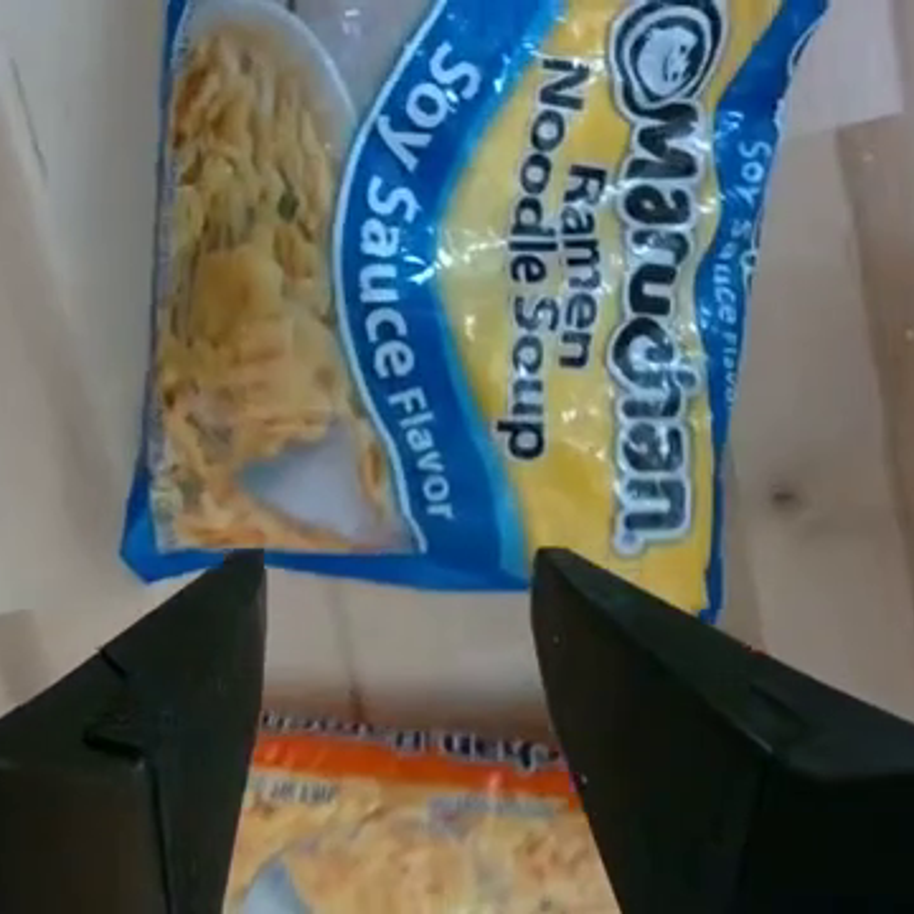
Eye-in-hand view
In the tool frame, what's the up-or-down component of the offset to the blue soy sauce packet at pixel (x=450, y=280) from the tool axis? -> 0.034 metres up.
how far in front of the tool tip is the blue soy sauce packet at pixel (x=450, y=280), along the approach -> 0.044 metres.
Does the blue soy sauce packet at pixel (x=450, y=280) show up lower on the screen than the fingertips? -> No.
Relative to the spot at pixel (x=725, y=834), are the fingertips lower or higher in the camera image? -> Higher.
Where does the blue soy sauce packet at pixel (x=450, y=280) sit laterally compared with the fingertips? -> 0.008 metres to the right.
